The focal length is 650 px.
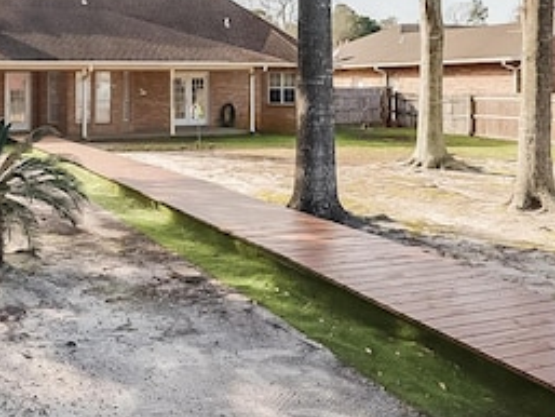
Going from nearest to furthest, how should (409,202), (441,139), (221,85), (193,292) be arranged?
(193,292), (409,202), (441,139), (221,85)

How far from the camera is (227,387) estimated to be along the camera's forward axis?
4.15 meters

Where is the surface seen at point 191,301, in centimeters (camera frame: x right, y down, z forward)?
(-76, 77, 567)

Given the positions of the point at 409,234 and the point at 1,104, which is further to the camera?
the point at 1,104

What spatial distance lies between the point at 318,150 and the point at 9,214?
4.23 meters

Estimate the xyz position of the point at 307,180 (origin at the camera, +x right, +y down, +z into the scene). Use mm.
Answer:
(354, -404, 8875)

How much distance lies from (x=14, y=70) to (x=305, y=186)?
44.1ft

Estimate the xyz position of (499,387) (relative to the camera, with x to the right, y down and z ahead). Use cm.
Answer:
(126, 102, 433)

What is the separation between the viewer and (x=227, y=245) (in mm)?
7425

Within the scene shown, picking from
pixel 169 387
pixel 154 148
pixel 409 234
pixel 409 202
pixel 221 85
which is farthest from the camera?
pixel 221 85

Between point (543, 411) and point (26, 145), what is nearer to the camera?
point (543, 411)

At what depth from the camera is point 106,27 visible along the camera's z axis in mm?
20801

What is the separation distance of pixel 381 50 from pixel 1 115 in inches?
839

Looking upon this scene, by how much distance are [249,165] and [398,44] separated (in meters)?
21.6

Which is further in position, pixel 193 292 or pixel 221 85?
pixel 221 85

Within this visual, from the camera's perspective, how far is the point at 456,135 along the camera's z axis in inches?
979

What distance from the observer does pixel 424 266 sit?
246 inches

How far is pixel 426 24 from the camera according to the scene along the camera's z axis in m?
14.7

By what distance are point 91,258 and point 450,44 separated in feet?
90.5

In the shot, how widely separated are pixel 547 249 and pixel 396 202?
119 inches

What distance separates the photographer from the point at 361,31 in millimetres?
50279

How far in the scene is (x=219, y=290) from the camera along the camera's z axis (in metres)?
6.03

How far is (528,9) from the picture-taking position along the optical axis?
34.6 ft
